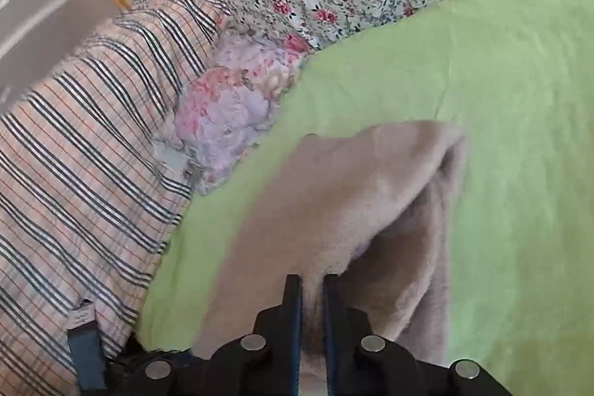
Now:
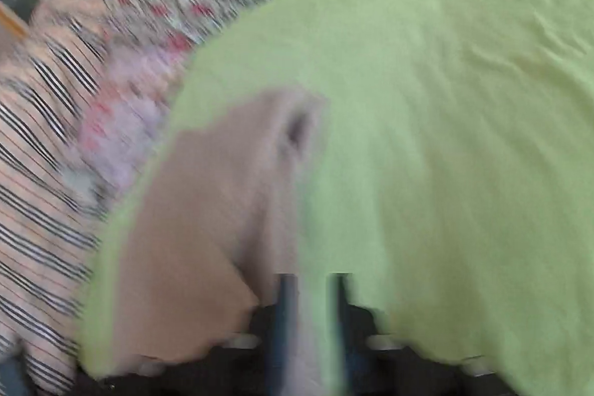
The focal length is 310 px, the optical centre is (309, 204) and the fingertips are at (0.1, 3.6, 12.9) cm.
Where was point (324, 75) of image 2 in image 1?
[462, 111]
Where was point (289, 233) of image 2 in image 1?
[441, 258]
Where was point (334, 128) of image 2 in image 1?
[475, 165]
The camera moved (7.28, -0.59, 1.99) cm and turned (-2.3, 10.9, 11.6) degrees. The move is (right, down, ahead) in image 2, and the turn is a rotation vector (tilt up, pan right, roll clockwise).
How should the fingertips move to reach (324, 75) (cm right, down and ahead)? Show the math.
In image 1: (462, 111)
Lens distortion: too large to triangulate
Estimated depth: about 32.3 cm
Right of the camera: about 1.7 cm
Down from the camera: about -14.4 cm
Offset = (right, down, depth) - fingertips = (1.7, -14.4, 32.3) - (0.1, 3.6, 12.9) = (1.6, -18.0, 19.4) cm
Between the fingers? no
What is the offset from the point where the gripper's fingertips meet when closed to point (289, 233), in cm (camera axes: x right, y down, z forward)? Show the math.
In image 1: (441, 258)
Lens distortion: too large to triangulate
Estimated depth: about 20.2 cm
Right of the camera = (x - centre x) * depth / focal length = (289 - 309) * 20.2 / 310 = -1.3 cm
Down from the camera = (y - centre y) * depth / focal length = (233 - 204) * 20.2 / 310 = 1.9 cm
Offset = (right, down, depth) - fingertips = (-1.3, 1.9, 20.2) - (0.1, 3.6, 12.9) = (-1.4, -1.7, 7.3) cm
Between the fingers? no
